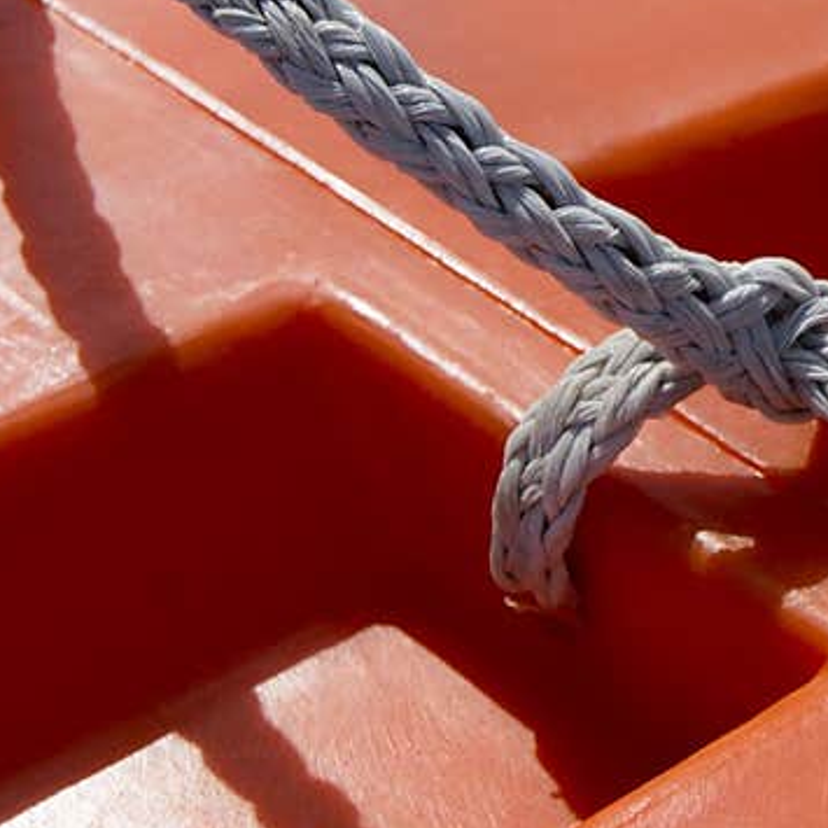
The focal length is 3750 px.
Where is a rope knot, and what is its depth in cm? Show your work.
Location: (644, 386)
Endpoints: (490, 535), (817, 278)
Apparent size = √((817 − 490)² + (535 − 278)²) = 416 px
Real size ≈ 5.0 cm
Distance from the camera = focal length × real size / apparent size = 3750 × 5.0 / 416 = 45.1 cm
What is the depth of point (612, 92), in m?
0.547
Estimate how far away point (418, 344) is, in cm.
48.5
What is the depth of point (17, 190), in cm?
51.1
